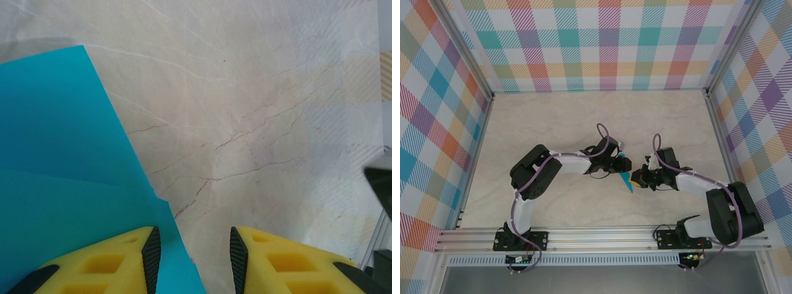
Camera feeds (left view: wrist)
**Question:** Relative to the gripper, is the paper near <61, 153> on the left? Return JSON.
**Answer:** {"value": true}

